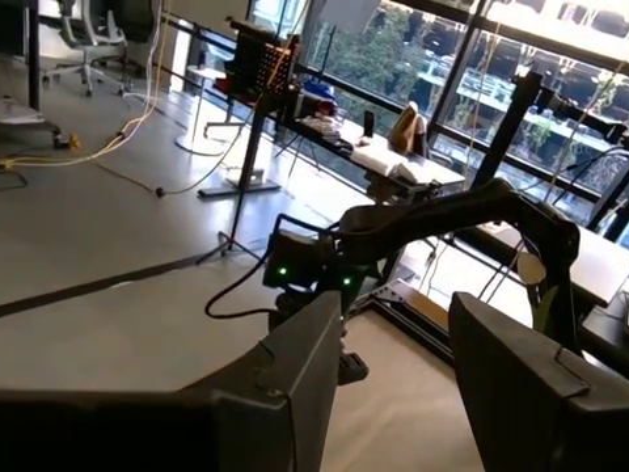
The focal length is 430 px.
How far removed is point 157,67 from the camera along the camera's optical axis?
419.3 centimetres

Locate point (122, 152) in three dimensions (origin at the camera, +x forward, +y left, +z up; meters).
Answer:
(3.120, 1.340, 0.585)

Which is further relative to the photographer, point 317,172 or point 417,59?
point 317,172

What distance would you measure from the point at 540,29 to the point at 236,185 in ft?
7.926

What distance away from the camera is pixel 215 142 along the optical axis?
12.144 feet

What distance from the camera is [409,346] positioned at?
79.1 cm

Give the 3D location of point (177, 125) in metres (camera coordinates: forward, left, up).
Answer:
(3.912, 1.206, 0.986)

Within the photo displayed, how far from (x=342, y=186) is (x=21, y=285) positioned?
8.700ft

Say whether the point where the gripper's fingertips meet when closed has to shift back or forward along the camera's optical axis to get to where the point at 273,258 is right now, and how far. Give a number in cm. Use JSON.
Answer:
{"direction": "forward", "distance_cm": 43.6}

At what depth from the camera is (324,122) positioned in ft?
8.180

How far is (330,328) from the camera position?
8.6cm

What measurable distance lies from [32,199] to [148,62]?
2.273m

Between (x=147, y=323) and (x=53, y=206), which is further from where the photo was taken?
(x=53, y=206)

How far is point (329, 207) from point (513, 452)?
340.1 centimetres

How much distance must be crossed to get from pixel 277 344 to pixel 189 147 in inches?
145.53

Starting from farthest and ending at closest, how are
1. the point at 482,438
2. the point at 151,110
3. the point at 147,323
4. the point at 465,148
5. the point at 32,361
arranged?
the point at 151,110
the point at 465,148
the point at 147,323
the point at 32,361
the point at 482,438

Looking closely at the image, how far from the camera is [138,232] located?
2346mm

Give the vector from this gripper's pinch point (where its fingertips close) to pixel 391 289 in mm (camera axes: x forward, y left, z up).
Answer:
(808, -149, -96)

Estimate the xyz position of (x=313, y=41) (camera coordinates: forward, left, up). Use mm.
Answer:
(3659, -3, 1667)

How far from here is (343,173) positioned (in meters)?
3.919

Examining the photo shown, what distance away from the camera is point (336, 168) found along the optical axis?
394.9cm

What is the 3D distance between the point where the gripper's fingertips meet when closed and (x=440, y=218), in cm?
44.0

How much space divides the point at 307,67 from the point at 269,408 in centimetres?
397.4

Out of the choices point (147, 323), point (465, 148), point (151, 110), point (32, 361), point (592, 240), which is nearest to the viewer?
point (592, 240)

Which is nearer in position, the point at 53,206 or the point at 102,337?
the point at 102,337

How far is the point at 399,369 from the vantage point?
727mm

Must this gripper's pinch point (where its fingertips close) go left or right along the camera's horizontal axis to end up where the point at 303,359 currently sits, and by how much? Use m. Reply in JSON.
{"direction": "left", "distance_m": 0.022}
